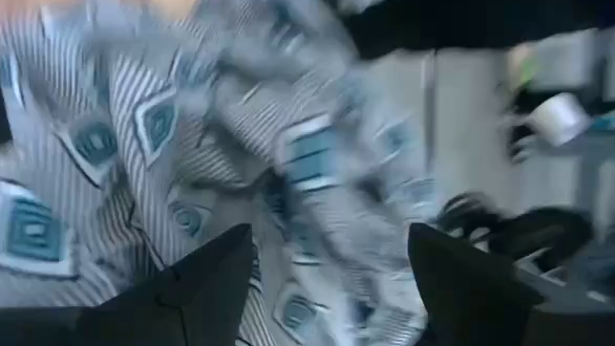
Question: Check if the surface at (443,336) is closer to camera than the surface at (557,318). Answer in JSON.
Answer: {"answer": false}

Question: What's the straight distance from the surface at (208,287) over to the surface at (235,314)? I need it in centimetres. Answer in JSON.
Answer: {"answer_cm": 2.2}

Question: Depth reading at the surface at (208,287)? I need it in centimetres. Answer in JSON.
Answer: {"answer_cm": 6.8}

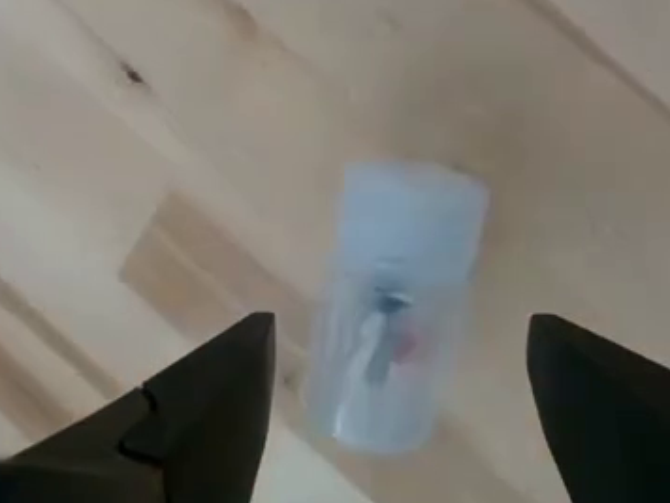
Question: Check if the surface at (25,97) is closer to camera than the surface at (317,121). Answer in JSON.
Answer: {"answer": false}

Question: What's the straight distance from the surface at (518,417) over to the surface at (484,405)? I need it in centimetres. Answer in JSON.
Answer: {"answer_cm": 0.9}

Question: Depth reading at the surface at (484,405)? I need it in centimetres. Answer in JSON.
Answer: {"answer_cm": 16.2}

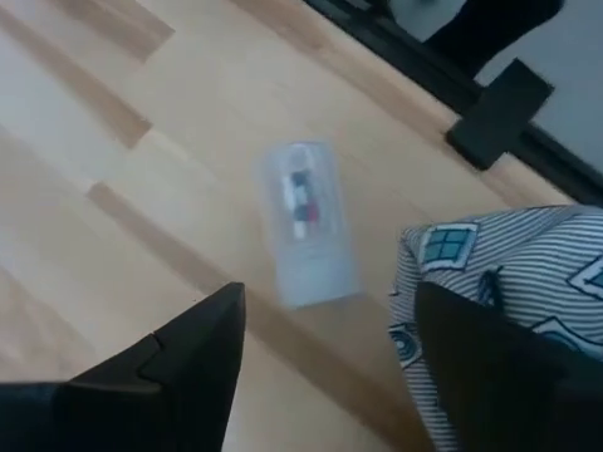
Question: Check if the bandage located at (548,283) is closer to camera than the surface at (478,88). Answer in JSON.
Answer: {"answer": true}

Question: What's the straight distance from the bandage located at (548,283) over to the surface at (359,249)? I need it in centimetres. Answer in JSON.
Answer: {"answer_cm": 8.9}

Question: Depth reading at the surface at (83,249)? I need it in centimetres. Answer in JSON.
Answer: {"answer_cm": 17.7}

